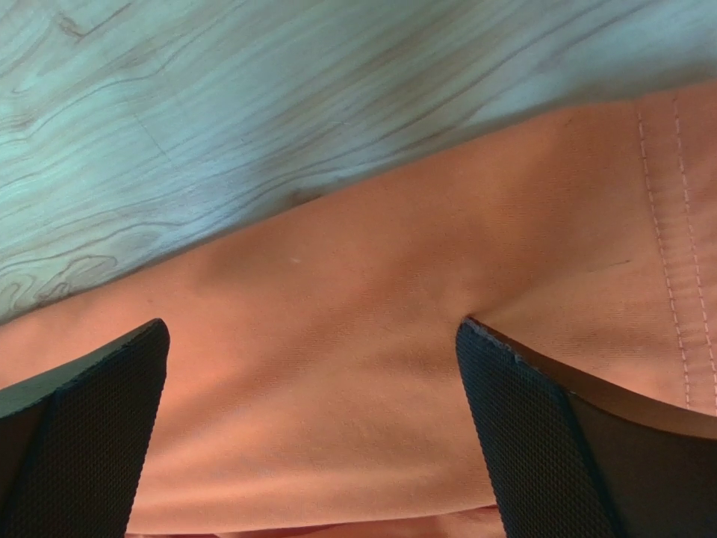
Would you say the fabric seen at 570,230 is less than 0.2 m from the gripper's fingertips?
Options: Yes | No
Yes
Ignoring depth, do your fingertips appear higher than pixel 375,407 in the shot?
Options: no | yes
yes
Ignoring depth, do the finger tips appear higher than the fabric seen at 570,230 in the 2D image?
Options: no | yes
no
